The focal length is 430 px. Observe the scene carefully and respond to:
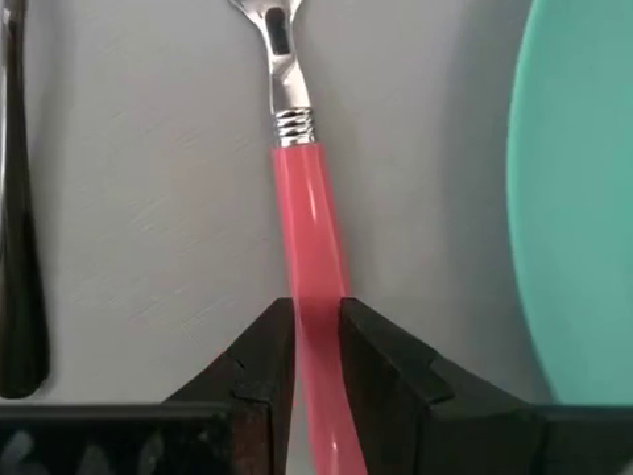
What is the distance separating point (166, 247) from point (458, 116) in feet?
0.31

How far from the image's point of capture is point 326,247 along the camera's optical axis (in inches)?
4.57

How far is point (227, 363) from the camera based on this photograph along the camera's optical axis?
0.225 ft

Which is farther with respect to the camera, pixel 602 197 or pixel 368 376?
pixel 602 197

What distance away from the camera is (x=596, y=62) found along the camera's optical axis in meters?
0.13

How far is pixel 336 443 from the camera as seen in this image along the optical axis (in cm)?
11.9

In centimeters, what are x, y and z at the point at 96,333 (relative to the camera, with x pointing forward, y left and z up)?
(12.2, 6.6, -2.9)

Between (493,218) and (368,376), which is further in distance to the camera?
(493,218)

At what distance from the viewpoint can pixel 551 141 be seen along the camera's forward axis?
0.392 feet

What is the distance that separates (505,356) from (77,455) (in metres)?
0.13

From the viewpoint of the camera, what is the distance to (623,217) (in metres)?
0.13

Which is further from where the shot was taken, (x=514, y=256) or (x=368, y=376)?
(x=514, y=256)

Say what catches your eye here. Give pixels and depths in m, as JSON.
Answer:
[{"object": "fork", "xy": [306, 226], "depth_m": 0.115}, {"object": "spoon", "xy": [13, 210], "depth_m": 0.113}]

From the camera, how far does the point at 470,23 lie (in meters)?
0.13

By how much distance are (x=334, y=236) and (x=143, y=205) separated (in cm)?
5.6

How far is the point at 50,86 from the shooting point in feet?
0.38

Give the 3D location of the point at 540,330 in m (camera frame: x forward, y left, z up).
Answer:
(0.114, -0.057, -0.024)

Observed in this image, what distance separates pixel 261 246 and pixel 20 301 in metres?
0.07
